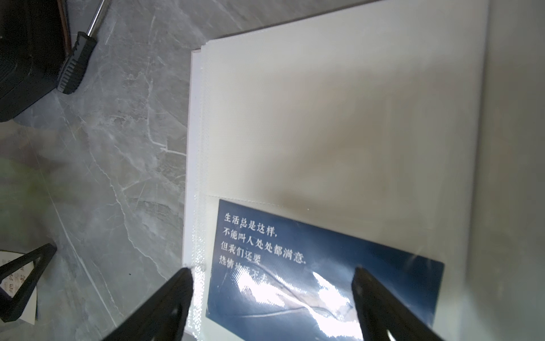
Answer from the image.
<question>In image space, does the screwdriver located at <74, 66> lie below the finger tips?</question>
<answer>no</answer>
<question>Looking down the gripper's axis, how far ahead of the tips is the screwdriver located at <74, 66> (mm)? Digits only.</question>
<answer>186</answer>
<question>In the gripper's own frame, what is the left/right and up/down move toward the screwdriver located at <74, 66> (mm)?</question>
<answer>233 left; 88 up</answer>
